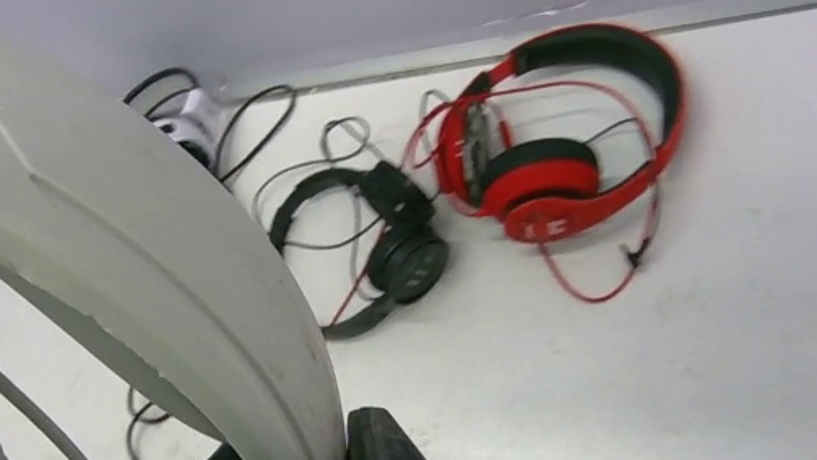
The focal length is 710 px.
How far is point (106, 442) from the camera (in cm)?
71.3
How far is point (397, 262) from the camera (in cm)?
55.5
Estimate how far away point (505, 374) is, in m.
0.553
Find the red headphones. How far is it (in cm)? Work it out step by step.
Position in the image: (531, 184)
Edge pixels: (467, 203), (670, 54)
Apparent size = sqrt((670 - 467)^2 + (203 - 54)^2) = 252 px
Actual size: about 19.0 cm
Distance = focal length * actual size / apparent size = 710 * 19.0 / 252 = 53.5 cm
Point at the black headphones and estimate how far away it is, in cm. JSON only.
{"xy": [406, 264], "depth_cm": 55.8}
